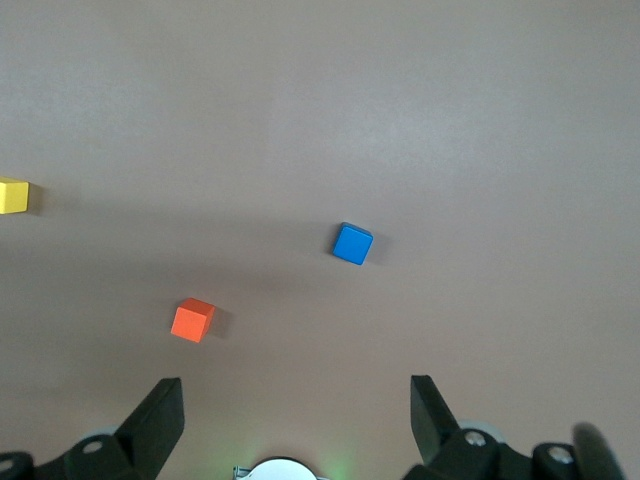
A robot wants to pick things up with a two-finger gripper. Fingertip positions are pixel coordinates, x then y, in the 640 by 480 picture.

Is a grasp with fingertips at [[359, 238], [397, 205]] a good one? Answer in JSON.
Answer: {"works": false, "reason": "finger_hits_object"}

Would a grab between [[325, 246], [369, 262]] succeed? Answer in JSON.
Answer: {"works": true}

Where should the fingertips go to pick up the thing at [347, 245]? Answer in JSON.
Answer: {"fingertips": [[331, 234], [372, 249]]}

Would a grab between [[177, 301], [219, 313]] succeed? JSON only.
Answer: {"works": true}

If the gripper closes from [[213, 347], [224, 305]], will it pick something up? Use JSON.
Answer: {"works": false, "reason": "misses"}

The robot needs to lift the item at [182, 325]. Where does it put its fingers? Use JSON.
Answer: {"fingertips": [[177, 294], [222, 321]]}

